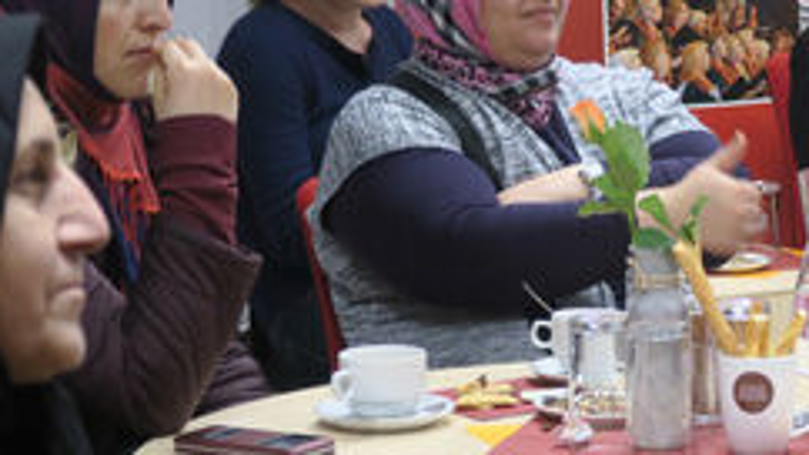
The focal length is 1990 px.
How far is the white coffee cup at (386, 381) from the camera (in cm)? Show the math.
Edges: (333, 381), (427, 381)
Physical size: about 9.2 cm
Size in pixels = 427 - 333 = 94 px
Depth = focal length * physical size / size in pixels = 1990 * 9.2 / 94 = 194.8 cm
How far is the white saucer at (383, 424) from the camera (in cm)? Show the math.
Edges: (316, 418), (454, 411)
Physical size: about 13.4 cm
Size in pixels = sqrt((454 - 316)^2 + (418 - 411)^2) = 138 px
Depth = focal length * physical size / size in pixels = 1990 * 13.4 / 138 = 193.2 cm
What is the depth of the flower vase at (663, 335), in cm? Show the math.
Edges: (659, 248), (658, 452)
Physical size: about 18.1 cm
Size in pixels = sqrt((659 - 658)^2 + (452 - 248)^2) = 204 px
Depth = focal length * physical size / size in pixels = 1990 * 18.1 / 204 = 176.6 cm
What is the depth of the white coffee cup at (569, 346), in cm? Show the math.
Edges: (531, 332), (619, 331)
Physical size: about 9.3 cm
Size in pixels = sqrt((619 - 531)^2 + (332 - 331)^2) = 88 px
Depth = focal length * physical size / size in pixels = 1990 * 9.3 / 88 = 210.3 cm
